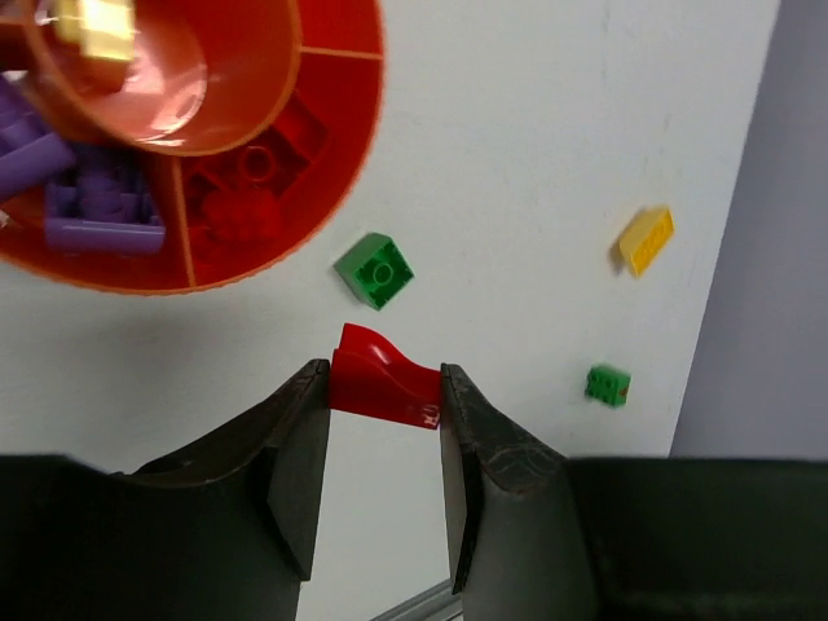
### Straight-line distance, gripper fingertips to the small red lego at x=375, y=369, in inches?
0.6 in.

